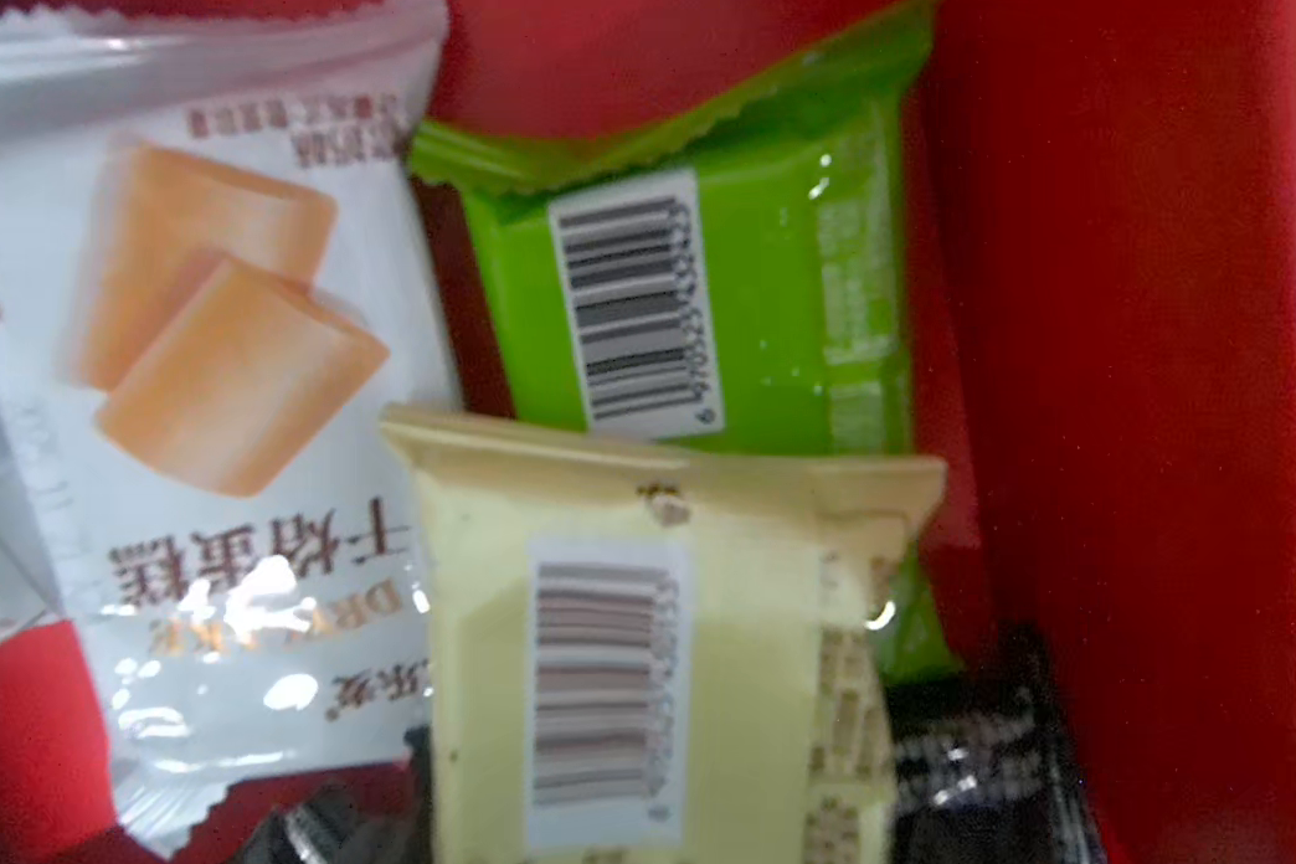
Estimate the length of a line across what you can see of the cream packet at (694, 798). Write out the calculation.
True size ≈ 4.3 cm
Edges: (436, 775), (892, 817)
Size in the image = √((892 − 436)² + (817 − 775)²) = 458 px
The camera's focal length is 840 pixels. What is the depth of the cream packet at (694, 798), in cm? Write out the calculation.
Distance = focal length × true size ÷ size in the image = 840 × 4.3 ÷ 458 = 7.9 cm
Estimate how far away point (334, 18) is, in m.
0.09
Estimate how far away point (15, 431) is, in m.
0.09
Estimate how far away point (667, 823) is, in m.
0.08
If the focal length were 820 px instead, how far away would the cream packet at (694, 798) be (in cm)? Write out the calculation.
Distance = focal length × true size ÷ size in the image = 820 × 4.3 ÷ 458 = 7.7 cm
